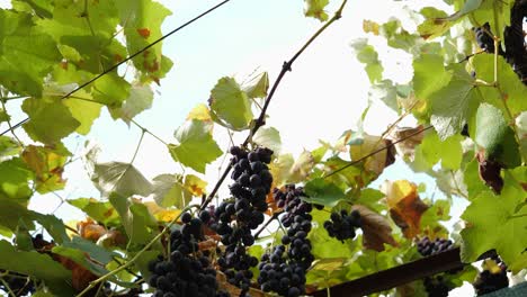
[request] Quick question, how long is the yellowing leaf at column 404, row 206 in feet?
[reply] 0.4 feet
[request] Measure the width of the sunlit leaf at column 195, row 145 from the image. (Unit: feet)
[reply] 0.3 feet
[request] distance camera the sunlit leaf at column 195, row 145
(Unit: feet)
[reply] 6.4 feet
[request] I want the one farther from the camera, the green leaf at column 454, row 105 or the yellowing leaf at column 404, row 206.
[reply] The yellowing leaf
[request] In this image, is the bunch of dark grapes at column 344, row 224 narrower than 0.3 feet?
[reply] Yes
